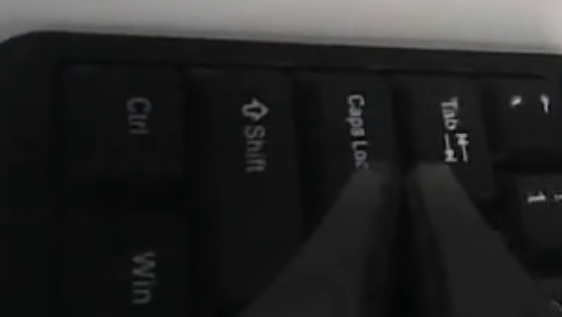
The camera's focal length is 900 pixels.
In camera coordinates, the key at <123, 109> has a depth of 14.3 cm.
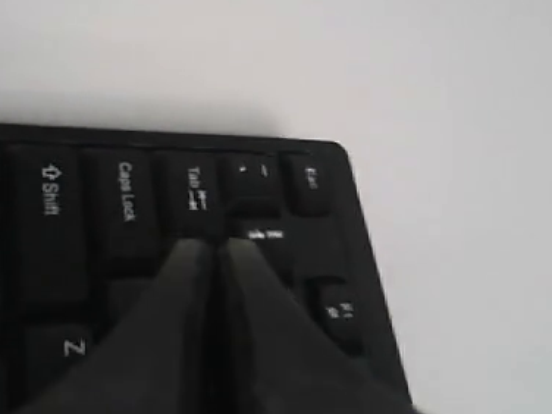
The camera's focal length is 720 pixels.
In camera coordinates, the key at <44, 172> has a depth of 16.9 cm.
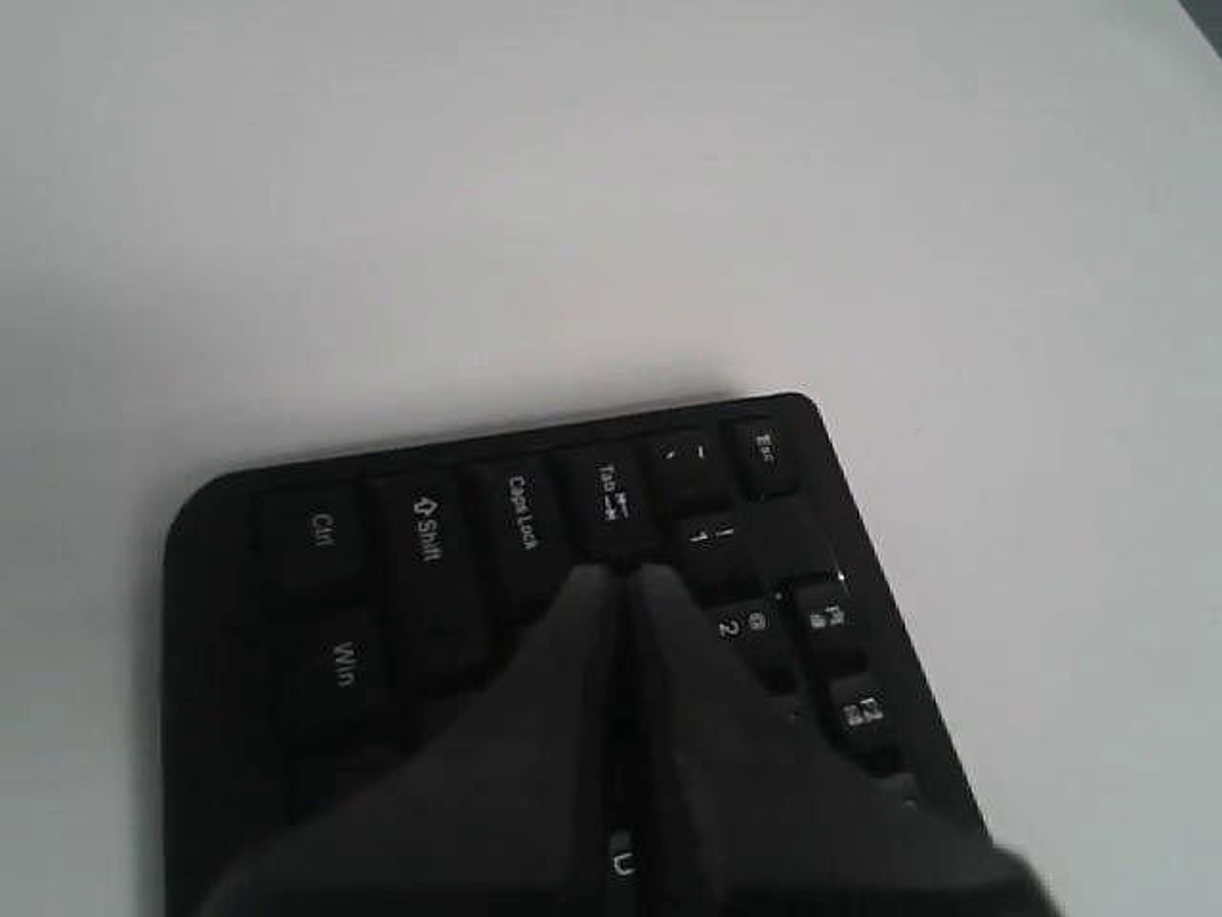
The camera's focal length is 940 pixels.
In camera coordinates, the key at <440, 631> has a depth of 17.1 cm.
